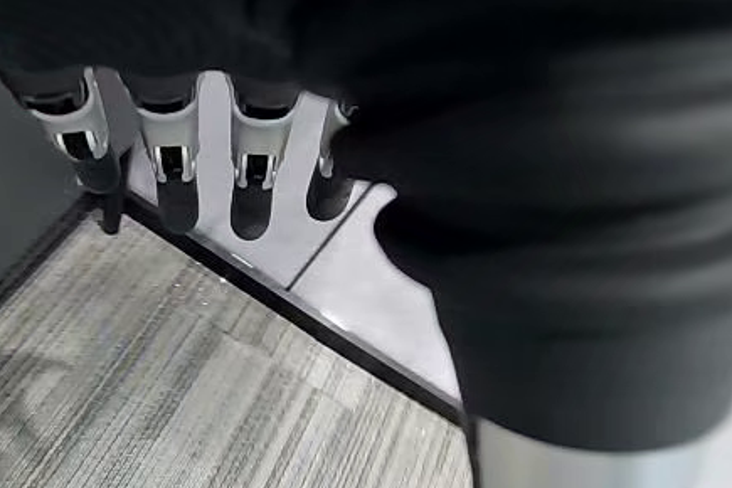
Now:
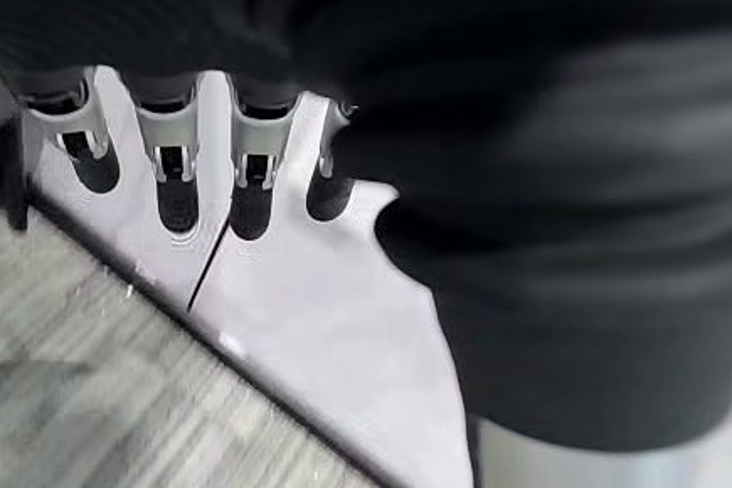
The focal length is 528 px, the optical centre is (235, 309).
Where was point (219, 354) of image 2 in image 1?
[315, 333]
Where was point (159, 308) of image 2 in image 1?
[252, 296]
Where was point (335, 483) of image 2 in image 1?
[442, 439]
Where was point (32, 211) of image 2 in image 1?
[118, 209]
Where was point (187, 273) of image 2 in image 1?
[290, 254]
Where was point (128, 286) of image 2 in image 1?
[221, 278]
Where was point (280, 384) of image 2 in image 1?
[378, 355]
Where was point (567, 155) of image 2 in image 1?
on the gripper
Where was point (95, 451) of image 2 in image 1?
[221, 432]
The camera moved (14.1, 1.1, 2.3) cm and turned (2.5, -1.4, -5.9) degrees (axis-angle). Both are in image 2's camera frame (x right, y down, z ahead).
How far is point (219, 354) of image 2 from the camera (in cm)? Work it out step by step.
In image 1: (315, 333)
Lens distortion: small
Corrected for the turn = (315, 333) rotated by (-2.5, 1.4, 5.9) degrees = (324, 365)
Shift in x = 324 − 219 = 105 px
Pixels from centre = 324 − 235 = 89 px
Depth = (focal length × move right − pixels from centre × move ahead) ÷ shift = (528 × 14.1 − 89 × 2.3) ÷ 105 = (7444.8 − 204.7) ÷ 105 = 7240.1 ÷ 105 = 69.0 cm
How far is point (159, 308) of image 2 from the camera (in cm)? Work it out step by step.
In image 1: (252, 296)
Lens distortion: small
Corrected for the turn = (252, 296) rotated by (-2.5, 1.4, 5.9) degrees = (265, 321)
Shift in x = 265 − 159 = 106 px
Pixels from centre = 265 − 235 = 30 px
Depth = (focal length × move right − pixels from centre × move ahead) ÷ shift = (528 × 14.1 − 30 × 2.3) ÷ 106 = (7444.8 − 69) ÷ 106 = 7375.8 ÷ 106 = 69.6 cm
